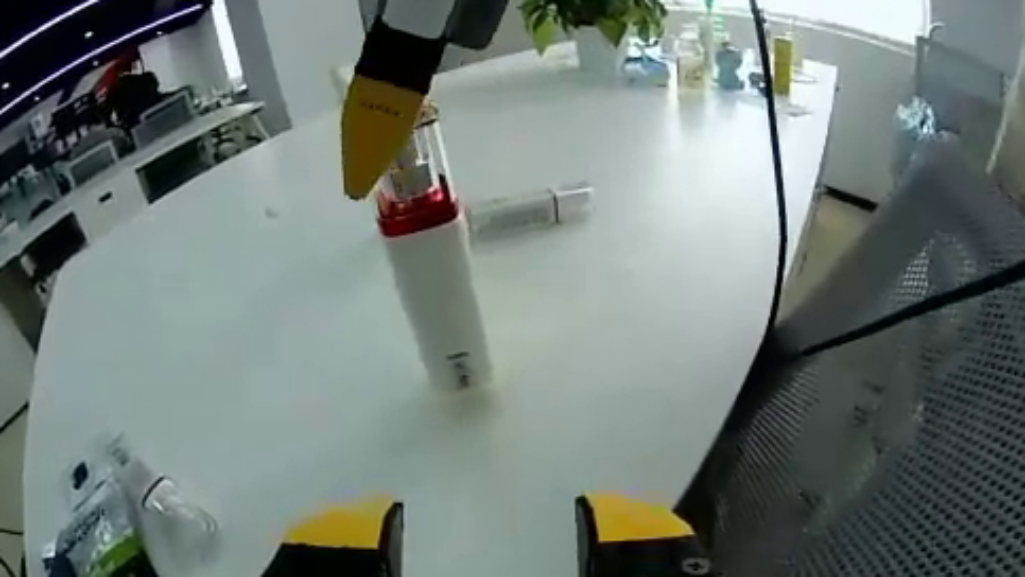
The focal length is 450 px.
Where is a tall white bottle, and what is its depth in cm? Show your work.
Pixel: (423, 225)
Endpoints: (392, 260), (468, 240)
Size in the image = √((468 - 392)² + (260 - 240)²) = 79 px
Actual size ≈ 3.7 cm
Distance = focal length × actual size / size in the image = 450 × 3.7 / 79 = 21.1 cm
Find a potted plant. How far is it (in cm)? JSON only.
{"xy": [601, 9], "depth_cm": 89.2}
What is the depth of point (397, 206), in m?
0.191
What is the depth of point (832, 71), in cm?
107.5
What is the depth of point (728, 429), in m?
0.223
